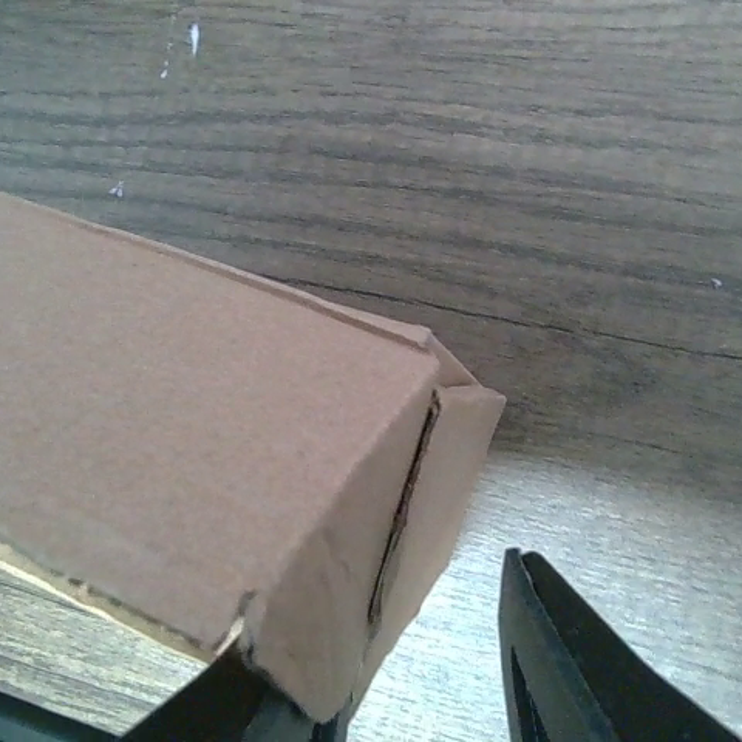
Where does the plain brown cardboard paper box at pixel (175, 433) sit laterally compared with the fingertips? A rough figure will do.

Maybe 3 centimetres to the left.

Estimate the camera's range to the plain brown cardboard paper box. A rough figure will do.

The camera is 7 centimetres from the plain brown cardboard paper box.

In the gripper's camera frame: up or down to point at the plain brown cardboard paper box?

I'd say up.

